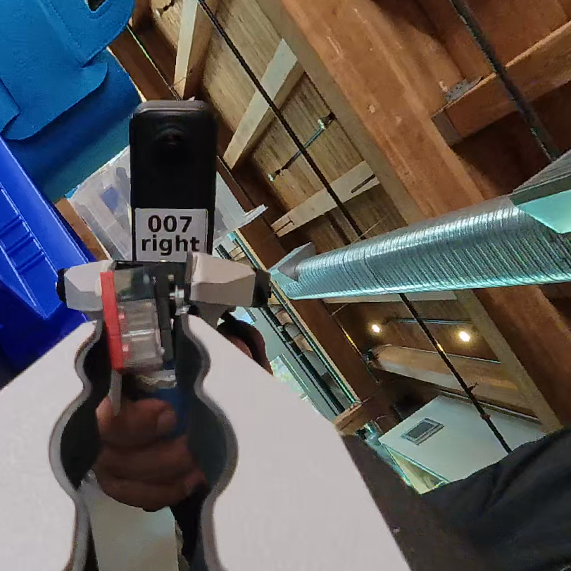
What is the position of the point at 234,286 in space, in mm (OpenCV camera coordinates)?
(-19, 2, 197)

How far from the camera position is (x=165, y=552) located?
48.2 centimetres

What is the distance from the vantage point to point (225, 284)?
18.7 cm

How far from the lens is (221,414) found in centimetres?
9.8

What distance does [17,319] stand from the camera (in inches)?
15.18

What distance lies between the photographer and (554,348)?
4.37 meters

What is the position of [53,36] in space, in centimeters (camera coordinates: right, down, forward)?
(-26.0, -26.8, 63.3)

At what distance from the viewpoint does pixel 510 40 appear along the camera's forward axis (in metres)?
3.79

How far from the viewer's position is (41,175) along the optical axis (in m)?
0.66

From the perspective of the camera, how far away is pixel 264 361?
28.0cm

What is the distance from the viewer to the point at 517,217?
2946 mm
